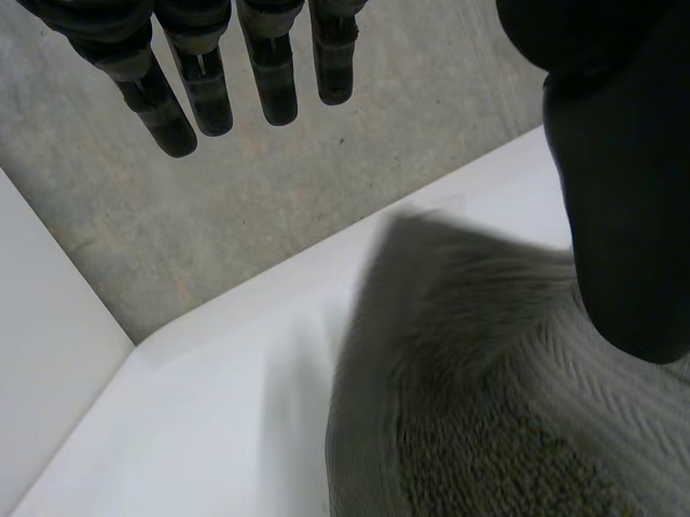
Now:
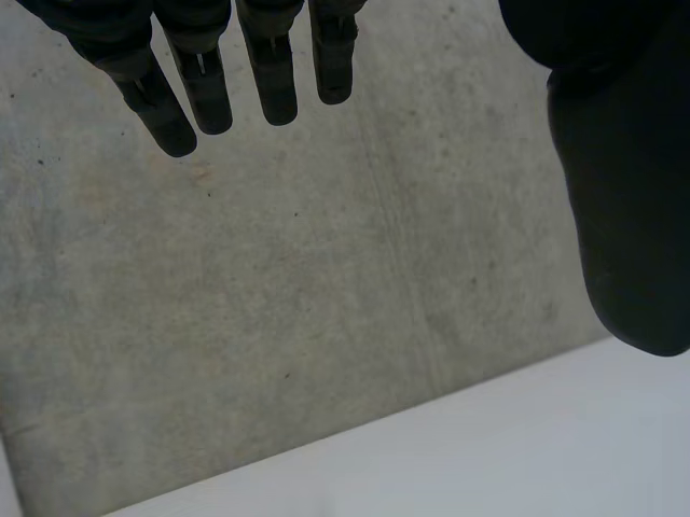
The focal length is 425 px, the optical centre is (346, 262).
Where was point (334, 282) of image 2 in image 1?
[376, 15]
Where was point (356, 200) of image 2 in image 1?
out of view
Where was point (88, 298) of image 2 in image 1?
[96, 88]
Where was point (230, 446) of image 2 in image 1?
[296, 227]
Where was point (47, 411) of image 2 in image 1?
[100, 222]
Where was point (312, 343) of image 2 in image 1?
[362, 97]
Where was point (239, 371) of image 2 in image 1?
[288, 143]
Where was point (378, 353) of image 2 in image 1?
[441, 97]
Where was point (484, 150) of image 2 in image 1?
out of view
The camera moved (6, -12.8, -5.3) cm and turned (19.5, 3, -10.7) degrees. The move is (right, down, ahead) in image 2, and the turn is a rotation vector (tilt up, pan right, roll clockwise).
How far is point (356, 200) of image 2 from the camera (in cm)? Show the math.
Same point in image 1: out of view, so can't triangulate
Estimated depth ≈ 61.7 cm
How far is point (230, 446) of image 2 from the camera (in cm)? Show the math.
Same point in image 1: (296, 227)
Lens distortion: small
Without the rotation = (296, 227) rotated by (-19.5, -3, 10.7) degrees = (265, 362)
Shift in y = 362 - 446 = -84 px
Pixels from centre = 362 - 262 = 100 px
Depth = (focal length * move down - pixels from centre * move ahead) / shift = (425 * (-12.8) - 100 * (-5.3)) / (-84) = (-5440 - (-530)) / (-84) = -4910 / (-84) = 58.5 cm
